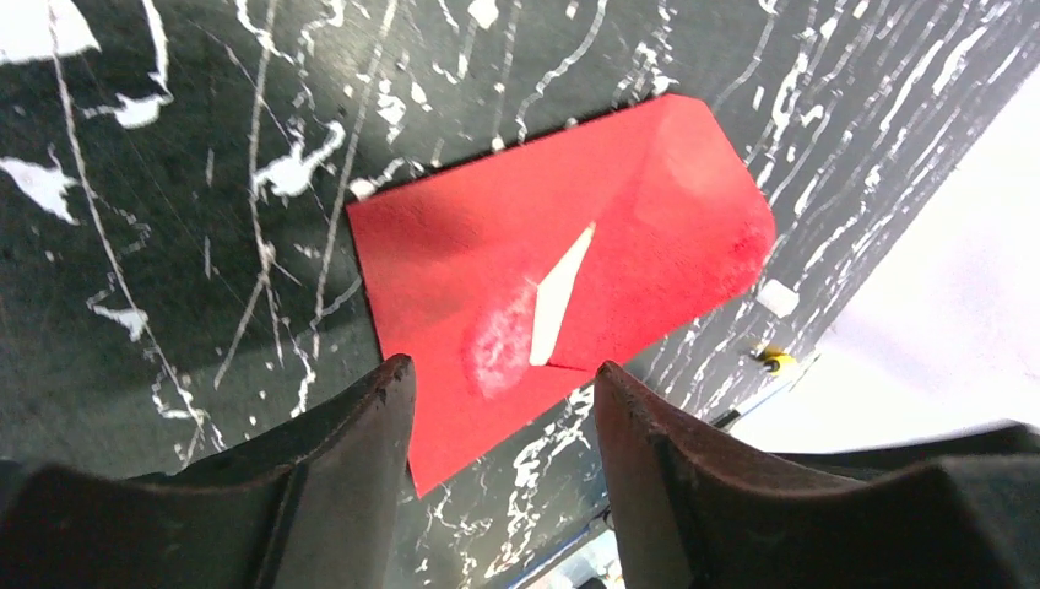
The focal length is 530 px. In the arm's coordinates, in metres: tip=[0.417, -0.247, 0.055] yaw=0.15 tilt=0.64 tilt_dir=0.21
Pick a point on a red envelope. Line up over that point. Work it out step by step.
Red envelope: at (547, 254)
Where the gripper would land: (438, 290)
Offset right in the picture ~ 0.044 m
Offset up in the picture ~ -0.008 m, ignoring height (the point only appears above the landing spot because of the viewpoint)
Picture right, in the arm's axes = (cos(yaw), sin(yaw)) = (cos(0.15), sin(0.15)) = (0.989, 0.149)
Picture up, in the arm's axes = (-sin(yaw), cos(yaw)) = (-0.149, 0.989)
Move = offset right * picture right + offset up * picture up = 0.044 * (0.989, 0.149) + (-0.008) * (-0.149, 0.989) = (0.045, -0.001) m
Goal = tip + move = (0.417, -0.247) + (0.045, -0.001) = (0.462, -0.248) m
Length of the move = sqrt(0.045**2 + (-0.001)**2) = 0.045 m
Lined up to begin with (within 0.02 m)? 0.045 >= 0.02, so no
